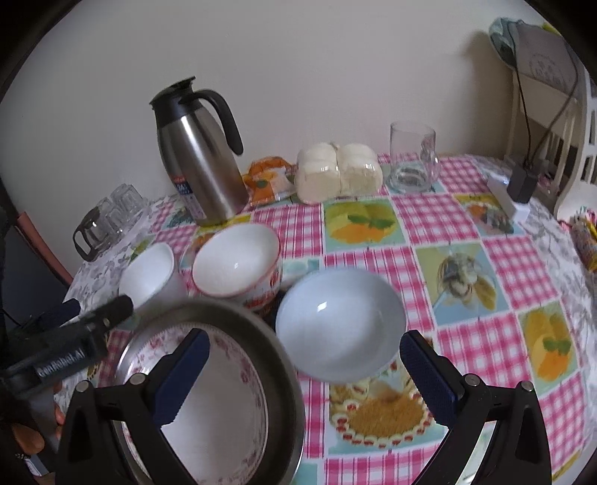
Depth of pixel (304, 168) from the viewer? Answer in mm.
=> It's roughly 342 mm from the lens.
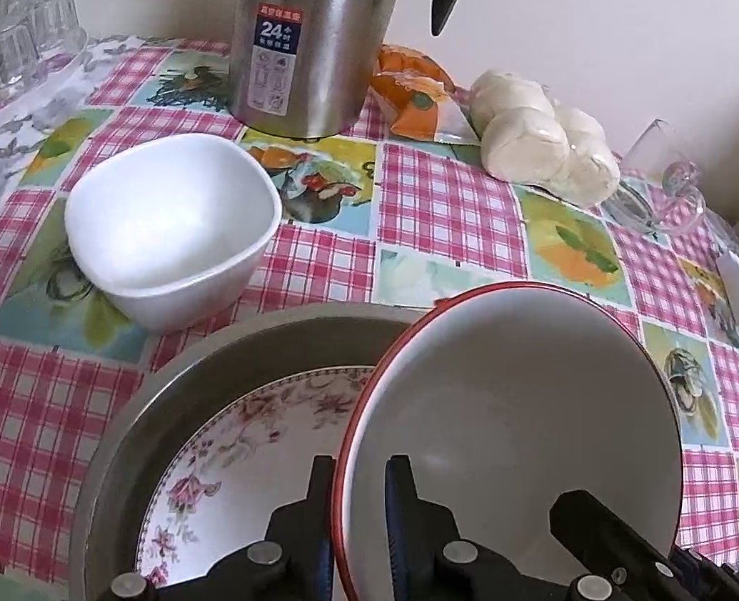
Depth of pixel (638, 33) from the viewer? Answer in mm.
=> It's roughly 407 mm from the lens.
